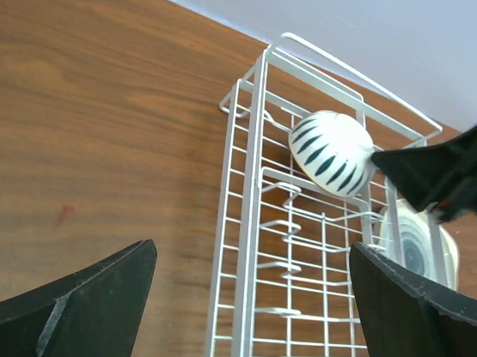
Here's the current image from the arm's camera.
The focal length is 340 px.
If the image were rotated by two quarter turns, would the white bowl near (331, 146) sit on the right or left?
left

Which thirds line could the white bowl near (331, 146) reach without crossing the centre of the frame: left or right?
right

